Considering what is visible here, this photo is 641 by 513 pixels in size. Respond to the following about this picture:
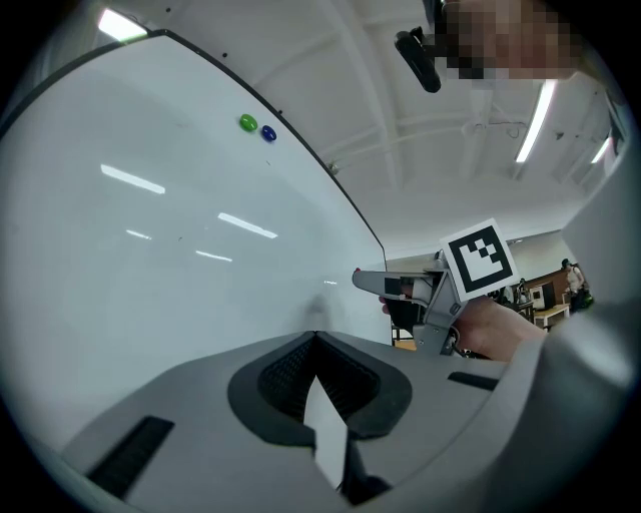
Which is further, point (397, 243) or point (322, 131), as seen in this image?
point (397, 243)

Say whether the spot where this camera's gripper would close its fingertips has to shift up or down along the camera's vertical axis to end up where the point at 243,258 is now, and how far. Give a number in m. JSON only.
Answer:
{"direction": "up", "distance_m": 0.051}

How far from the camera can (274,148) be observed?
0.217 metres

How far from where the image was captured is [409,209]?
8.712ft

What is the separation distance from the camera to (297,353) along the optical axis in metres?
0.081

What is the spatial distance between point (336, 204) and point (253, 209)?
0.270m

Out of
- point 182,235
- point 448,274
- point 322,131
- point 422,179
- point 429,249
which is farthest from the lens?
point 429,249

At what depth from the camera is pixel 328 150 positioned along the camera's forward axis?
216.1 cm

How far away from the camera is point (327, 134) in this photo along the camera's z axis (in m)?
1.927

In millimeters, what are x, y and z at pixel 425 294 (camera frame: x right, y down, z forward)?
(118, 43, 148)

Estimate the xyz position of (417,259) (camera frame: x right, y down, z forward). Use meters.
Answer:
(1.923, 0.067, 2.709)

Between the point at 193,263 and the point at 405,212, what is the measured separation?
328.2 centimetres

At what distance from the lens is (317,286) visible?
0.809ft

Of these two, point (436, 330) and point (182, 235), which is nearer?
point (182, 235)

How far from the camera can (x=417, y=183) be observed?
236.6cm

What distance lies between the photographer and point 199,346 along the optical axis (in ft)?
0.297

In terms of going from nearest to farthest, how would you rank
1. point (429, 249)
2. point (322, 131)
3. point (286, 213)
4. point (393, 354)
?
1. point (393, 354)
2. point (286, 213)
3. point (322, 131)
4. point (429, 249)

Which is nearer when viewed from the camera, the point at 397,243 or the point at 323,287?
the point at 323,287

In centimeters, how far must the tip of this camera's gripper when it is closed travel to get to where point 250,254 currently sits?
10.7

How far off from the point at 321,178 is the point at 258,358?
0.374 metres

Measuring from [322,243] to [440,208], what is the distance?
125.34 inches

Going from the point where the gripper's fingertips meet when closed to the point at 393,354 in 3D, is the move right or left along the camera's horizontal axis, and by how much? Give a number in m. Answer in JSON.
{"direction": "right", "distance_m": 0.031}

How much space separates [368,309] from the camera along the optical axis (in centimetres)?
45.0

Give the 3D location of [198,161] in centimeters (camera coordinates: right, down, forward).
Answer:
(-12.1, -9.4, 11.2)

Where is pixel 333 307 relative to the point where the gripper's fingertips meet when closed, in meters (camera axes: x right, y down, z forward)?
(0.016, 0.043, 0.164)

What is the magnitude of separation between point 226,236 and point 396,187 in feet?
10.348

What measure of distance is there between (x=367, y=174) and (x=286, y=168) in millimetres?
2695
